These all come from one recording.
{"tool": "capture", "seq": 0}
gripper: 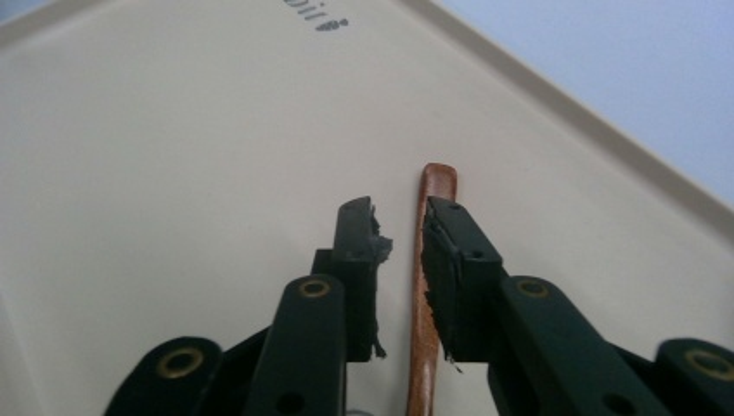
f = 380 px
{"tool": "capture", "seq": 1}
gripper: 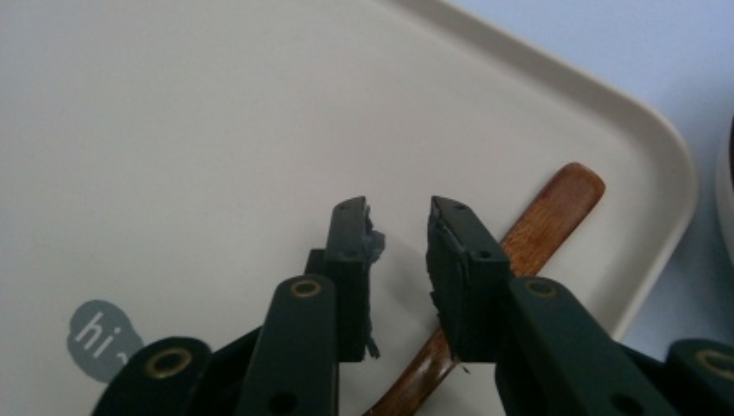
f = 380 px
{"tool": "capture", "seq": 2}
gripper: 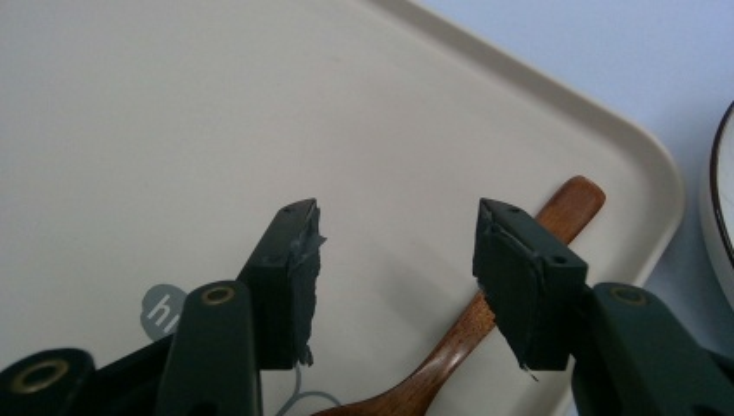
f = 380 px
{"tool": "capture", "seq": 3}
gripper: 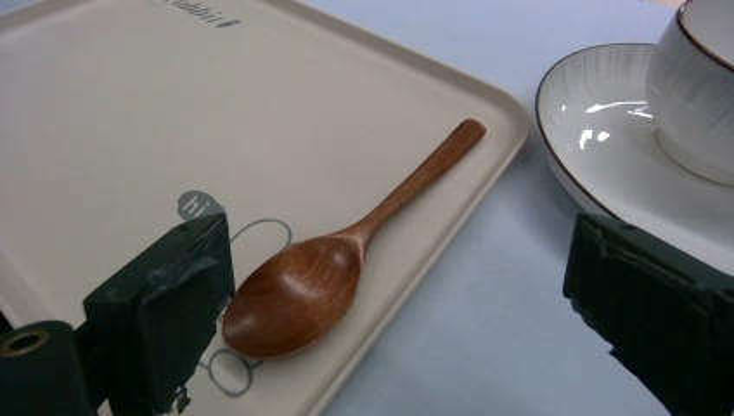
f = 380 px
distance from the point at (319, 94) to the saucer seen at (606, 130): 0.187m
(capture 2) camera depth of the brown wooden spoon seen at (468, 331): 0.126m
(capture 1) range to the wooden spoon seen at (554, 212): 0.125m
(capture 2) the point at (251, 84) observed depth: 0.188m
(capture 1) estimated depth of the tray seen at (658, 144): 0.133m
